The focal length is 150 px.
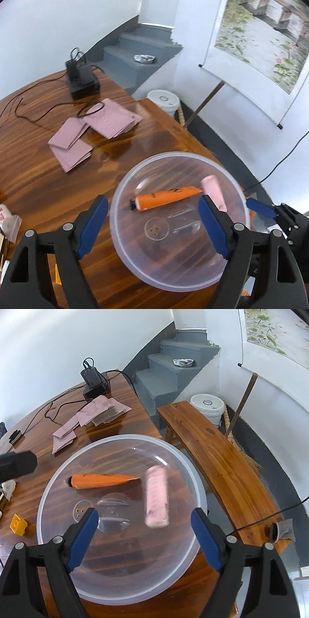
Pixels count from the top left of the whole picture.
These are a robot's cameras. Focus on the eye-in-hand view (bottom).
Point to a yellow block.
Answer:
(18, 524)

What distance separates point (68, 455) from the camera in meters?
0.269

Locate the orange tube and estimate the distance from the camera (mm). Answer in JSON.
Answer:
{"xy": [100, 481], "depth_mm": 189}

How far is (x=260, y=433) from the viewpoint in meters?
0.865

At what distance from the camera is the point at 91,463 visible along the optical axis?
22.3cm

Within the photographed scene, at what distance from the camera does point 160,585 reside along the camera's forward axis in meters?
0.093

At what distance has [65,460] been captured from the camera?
0.860 ft

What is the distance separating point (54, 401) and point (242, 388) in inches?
49.09

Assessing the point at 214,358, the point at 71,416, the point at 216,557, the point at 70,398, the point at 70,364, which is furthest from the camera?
the point at 70,364

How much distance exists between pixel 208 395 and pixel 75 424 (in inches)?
46.51

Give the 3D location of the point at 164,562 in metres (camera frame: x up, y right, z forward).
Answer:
(-0.105, 0.013, 0.130)

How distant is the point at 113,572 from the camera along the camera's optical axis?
0.425 ft

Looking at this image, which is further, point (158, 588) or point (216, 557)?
point (158, 588)

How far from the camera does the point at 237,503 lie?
44.9 cm

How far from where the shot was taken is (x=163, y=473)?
0.174m

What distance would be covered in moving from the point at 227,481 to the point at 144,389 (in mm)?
1256

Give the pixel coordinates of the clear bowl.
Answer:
(121, 518)

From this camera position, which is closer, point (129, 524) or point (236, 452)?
point (129, 524)

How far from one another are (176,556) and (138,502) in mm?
84

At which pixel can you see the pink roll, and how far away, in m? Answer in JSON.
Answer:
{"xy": [156, 497], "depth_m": 0.158}

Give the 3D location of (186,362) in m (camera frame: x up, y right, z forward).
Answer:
(0.875, 0.289, 1.027)
